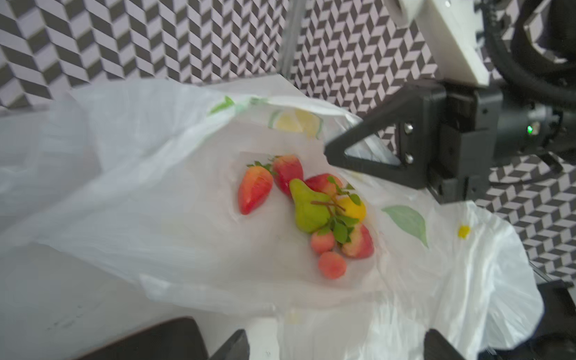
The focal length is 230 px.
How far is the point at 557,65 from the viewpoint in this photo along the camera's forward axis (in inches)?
5.24

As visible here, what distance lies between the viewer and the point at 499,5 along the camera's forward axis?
129mm

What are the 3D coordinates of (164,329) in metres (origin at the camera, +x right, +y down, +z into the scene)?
(-0.122, 0.142, 0.248)

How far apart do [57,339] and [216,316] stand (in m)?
0.130

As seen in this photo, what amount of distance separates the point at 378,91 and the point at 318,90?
0.604 feet

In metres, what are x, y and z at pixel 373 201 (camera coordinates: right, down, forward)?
(0.081, 0.019, 0.209)

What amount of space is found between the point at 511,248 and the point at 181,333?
1.032 feet

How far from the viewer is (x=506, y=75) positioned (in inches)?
5.13

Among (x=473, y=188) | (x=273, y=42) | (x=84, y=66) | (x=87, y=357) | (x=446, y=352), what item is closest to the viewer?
(x=446, y=352)

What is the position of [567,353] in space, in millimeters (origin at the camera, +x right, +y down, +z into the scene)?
(353, 205, 216)

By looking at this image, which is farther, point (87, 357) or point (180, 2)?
point (180, 2)

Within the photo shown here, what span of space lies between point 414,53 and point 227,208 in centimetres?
50.7

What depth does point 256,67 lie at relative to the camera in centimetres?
67.2

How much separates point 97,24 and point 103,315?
381mm

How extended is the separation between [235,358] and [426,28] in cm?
19.3

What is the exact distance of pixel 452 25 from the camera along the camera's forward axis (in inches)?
5.00

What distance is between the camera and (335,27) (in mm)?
614

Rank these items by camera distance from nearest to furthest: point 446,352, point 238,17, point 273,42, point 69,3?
point 446,352 → point 69,3 → point 238,17 → point 273,42

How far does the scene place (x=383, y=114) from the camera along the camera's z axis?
0.161 m

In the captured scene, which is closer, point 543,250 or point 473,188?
point 473,188

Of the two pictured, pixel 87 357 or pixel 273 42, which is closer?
pixel 87 357

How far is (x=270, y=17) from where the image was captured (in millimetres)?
618

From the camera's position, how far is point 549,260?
464mm
